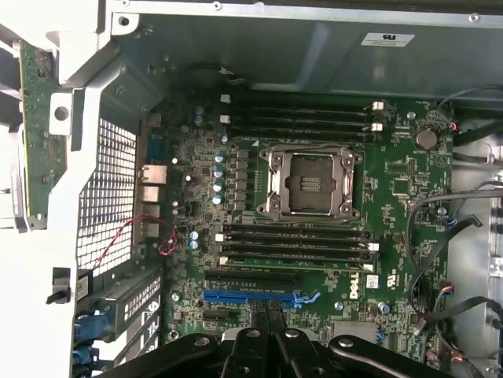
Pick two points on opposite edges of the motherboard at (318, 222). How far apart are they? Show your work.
Actual span ≈ 24.9 cm
Edges: (161, 211), (404, 228)
Span in the image = √((404 − 161)² + (228 − 211)²) = 244 px
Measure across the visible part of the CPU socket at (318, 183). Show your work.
Actual span ≈ 8.4 cm
Edges: (268, 182), (352, 185)
Span in the image = √((352 − 268)² + (185 − 182)²) = 84 px
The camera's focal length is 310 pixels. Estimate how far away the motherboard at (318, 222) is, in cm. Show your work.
Depth = focal length × actual span ÷ span in the image = 310 × 24.9 ÷ 244 = 31.6 cm
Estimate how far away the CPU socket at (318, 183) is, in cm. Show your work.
Depth = focal length × actual span ÷ span in the image = 310 × 8.4 ÷ 84 = 31.0 cm
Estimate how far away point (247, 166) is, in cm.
31.4
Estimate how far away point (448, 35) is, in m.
0.191
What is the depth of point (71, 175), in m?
0.176
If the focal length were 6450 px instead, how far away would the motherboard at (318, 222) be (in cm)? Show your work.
Depth = focal length × actual span ÷ span in the image = 6450 × 24.9 ÷ 244 = 658.2 cm
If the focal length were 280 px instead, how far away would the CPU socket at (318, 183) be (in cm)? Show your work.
Depth = focal length × actual span ÷ span in the image = 280 × 8.4 ÷ 84 = 28.0 cm
